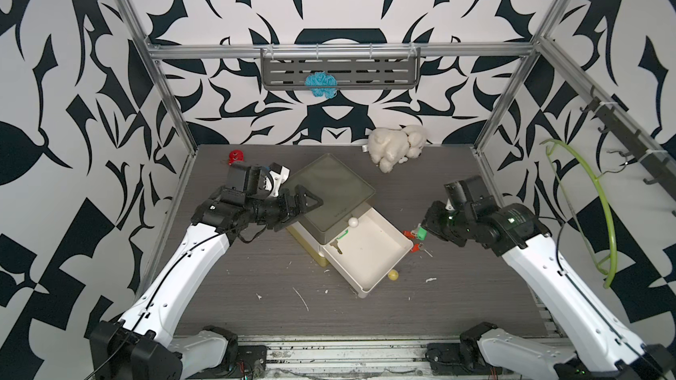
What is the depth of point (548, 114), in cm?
90.9
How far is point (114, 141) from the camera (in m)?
0.82
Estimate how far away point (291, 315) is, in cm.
82.7
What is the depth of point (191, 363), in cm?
52.7
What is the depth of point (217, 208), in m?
0.54
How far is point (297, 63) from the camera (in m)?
0.96
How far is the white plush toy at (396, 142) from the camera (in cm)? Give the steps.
Edges: (370, 157), (423, 128)
True size ≈ 23.0 cm
Size in pixels = √((423 - 370)² + (157 - 128)²) = 60 px
Focal length ≈ 300 px
Depth = focal length × true size / size in pixels = 300 × 23.0 / 60 = 115.0 cm
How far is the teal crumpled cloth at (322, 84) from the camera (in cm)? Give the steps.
Edges: (305, 84), (338, 84)
True size ≈ 10.0 cm
Size in pixels = 338 - 305 = 33 px
Depth = focal length × true size / size in pixels = 300 × 10.0 / 33 = 90.9 cm
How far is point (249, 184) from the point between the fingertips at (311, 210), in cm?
19.3
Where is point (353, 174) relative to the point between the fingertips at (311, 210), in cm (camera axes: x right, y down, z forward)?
11.4, -8.9, 13.4
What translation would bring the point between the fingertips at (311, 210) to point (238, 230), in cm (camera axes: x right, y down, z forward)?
-12.5, 1.6, -18.5
